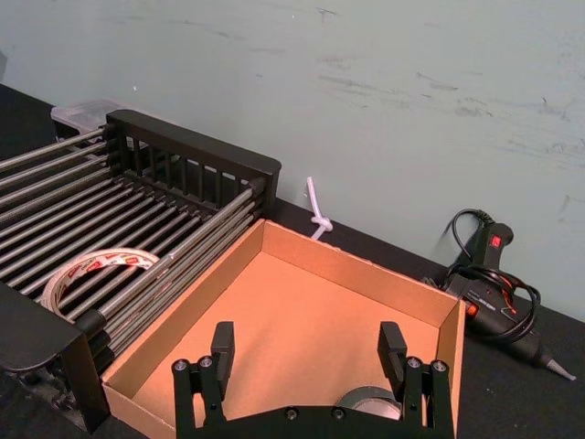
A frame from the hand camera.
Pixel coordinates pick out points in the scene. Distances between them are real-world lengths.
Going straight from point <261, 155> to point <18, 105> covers fifty centimetres.
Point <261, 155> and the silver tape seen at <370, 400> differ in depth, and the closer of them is the silver tape seen at <370, 400>.
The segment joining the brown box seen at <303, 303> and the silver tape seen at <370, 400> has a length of eleven centimetres.
